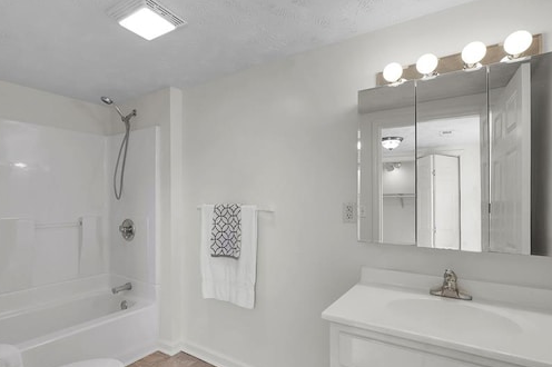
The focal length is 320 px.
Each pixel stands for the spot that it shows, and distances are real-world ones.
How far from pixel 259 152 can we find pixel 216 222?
0.60m

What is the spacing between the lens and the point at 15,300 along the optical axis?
228 cm

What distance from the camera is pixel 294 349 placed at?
6.71ft

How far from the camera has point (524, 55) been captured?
152 centimetres

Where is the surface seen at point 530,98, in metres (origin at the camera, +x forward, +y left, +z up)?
(1.47, -1.07, 0.36)

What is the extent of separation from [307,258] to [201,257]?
0.85 m

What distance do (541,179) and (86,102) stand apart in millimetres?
3312

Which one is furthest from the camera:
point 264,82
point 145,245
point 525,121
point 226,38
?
point 145,245

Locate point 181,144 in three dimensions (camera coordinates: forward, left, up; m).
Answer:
(2.67, 0.80, 0.33)

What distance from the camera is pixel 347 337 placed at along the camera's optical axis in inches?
51.9

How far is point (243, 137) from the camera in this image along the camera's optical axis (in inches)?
91.5

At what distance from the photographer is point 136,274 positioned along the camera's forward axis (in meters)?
2.75

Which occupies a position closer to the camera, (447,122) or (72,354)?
(447,122)

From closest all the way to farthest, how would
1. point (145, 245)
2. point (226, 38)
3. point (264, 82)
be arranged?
point (226, 38)
point (264, 82)
point (145, 245)

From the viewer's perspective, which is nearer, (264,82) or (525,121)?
(525,121)

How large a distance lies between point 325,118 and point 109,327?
2.14 metres

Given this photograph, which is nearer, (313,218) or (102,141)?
(313,218)

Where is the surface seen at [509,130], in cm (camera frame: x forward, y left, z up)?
(151, -101, 23)

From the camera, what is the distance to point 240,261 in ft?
7.28

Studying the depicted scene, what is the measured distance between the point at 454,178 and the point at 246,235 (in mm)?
1276

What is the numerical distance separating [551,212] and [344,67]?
1216 millimetres

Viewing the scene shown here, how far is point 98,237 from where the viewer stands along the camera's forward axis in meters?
2.90

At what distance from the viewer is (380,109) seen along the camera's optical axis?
1792 mm
